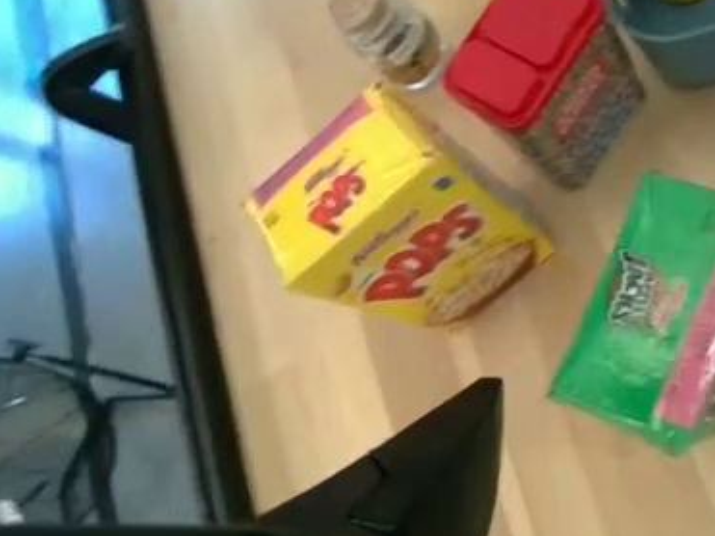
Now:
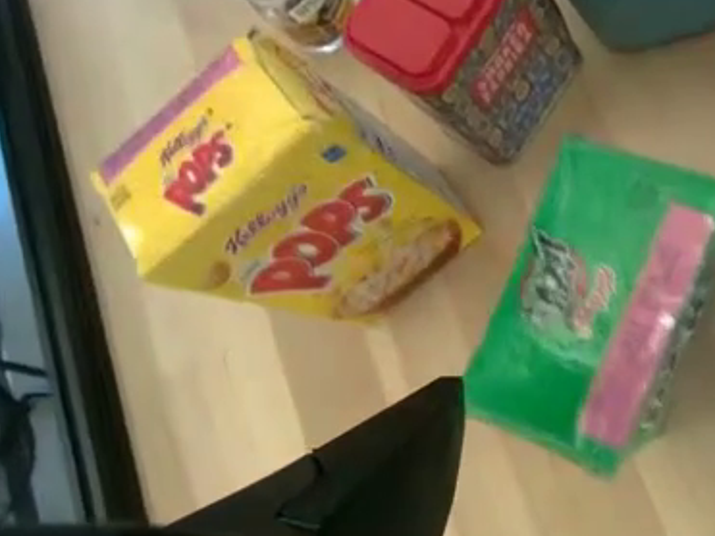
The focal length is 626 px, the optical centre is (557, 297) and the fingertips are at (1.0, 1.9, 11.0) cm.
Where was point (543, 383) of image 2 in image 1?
[627, 375]
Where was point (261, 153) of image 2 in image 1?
[387, 184]
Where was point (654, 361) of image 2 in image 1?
out of view
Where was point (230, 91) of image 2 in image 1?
[362, 133]
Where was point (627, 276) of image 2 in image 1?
[697, 287]
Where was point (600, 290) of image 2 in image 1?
[674, 298]
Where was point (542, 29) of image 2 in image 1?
[613, 71]
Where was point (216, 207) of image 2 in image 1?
[349, 227]
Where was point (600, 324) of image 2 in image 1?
[674, 327]
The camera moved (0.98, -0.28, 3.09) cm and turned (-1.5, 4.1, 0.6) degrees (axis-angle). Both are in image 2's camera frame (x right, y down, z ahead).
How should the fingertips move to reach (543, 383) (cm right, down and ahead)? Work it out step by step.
Match in image 1: (627, 375)
Lens distortion: small
Without the rotation = (627, 375) rotated by (1.5, -4.1, -0.6) degrees = (583, 358)
Parallax in x = 583 - 543 = 40 px
Pixels from centre = 583 - 557 = 26 px
Depth = (focal length * move right - pixels from centre * move ahead) / parallax = (626 * 0.98 - 26 * 3.09) / 40 = (613.48 - 80.34) / 40 = 533.14 / 40 = 13.3 cm
Right of the camera = (x - centre x) * depth / focal length = (543 - 557) * 13.3 / 626 = -0.3 cm
Down from the camera = (y - centre y) * depth / focal length = (383 - 297) * 13.3 / 626 = 1.8 cm
Offset = (right, down, depth) - fingertips = (-0.3, 1.8, 13.3) - (1.0, 1.9, 11.0) = (-1.3, -0.1, 2.3) cm
If I closed now, would that point be between the fingertips? no
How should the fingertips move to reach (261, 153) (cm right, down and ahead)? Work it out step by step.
Match in image 1: (387, 184)
Lens distortion: small
Without the rotation = (387, 184) rotated by (1.5, -4.1, -0.6) degrees = (336, 166)
Parallax in x = 336 - 261 = 75 px
Pixels from centre = 336 - 557 = -221 px
Depth = (focal length * move right - pixels from centre * move ahead) / parallax = (626 * 0.98 - (-221) * 3.09) / 75 = (613.48 - (-682.89)) / 75 = 1296.37 / 75 = 17.3 cm
Right of the camera = (x - centre x) * depth / focal length = (261 - 557) * 17.3 / 626 = -8.2 cm
Down from the camera = (y - centre y) * depth / focal length = (153 - 297) * 17.3 / 626 = -4.0 cm
Offset = (right, down, depth) - fingertips = (-8.2, -4.0, 17.3) - (1.0, 1.9, 11.0) = (-9.2, -5.9, 6.3) cm
If I closed now, would that point be between the fingertips? no
